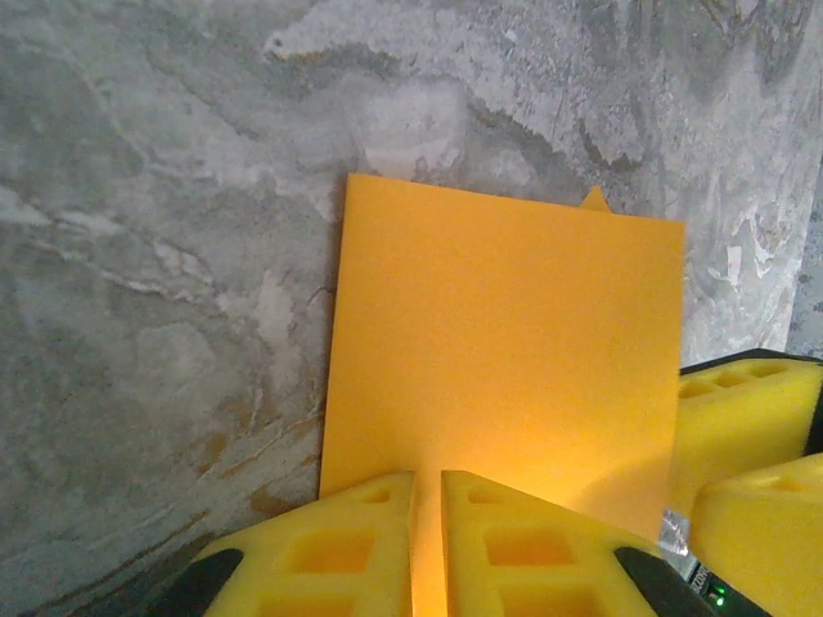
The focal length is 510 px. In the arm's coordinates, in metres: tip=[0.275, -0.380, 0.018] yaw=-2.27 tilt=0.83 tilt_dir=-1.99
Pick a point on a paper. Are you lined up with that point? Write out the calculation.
Paper: pixel (507, 328)
Where the gripper would land if lowered vertically: (403, 487)
Offset right in the picture ≈ 0.023 m
Offset up in the picture ≈ 0.029 m
Picture right, in the arm's axes = (cos(yaw), sin(yaw)) = (cos(-2.27), sin(-2.27)) = (-0.644, -0.765)
Picture up, in the arm's axes = (-sin(yaw), cos(yaw)) = (0.765, -0.644)
Move = offset right × picture right + offset up × picture up = 0.023 × (-0.644, -0.765) + 0.029 × (0.765, -0.644) = (0.007, -0.036) m
New position = tip + move = (0.275, -0.380) + (0.007, -0.036) = (0.282, -0.416) m
Distance to move = √(0.007² + (-0.036)²) = 0.037 m
Lined up (within 0.02 m)? 0.037 ≥ 0.02, so no
